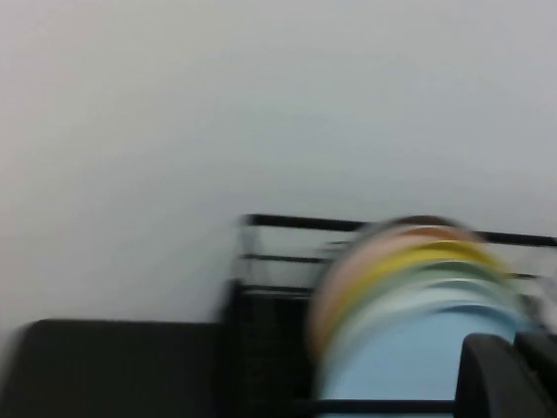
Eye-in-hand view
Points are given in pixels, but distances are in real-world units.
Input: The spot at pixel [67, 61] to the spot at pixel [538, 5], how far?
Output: The distance is about 0.49 m.
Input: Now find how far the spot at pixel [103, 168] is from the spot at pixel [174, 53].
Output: approx 0.15 m
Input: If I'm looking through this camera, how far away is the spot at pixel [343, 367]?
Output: I'd estimate 0.50 m.
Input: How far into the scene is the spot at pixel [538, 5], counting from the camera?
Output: Approximately 0.63 m.
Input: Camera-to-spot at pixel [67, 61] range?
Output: 0.61 m, roughly.
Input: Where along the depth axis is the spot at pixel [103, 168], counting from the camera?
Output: I'd estimate 0.67 m.
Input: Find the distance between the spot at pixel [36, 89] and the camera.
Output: Estimated at 0.62 m.
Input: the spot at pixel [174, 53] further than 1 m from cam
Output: nope
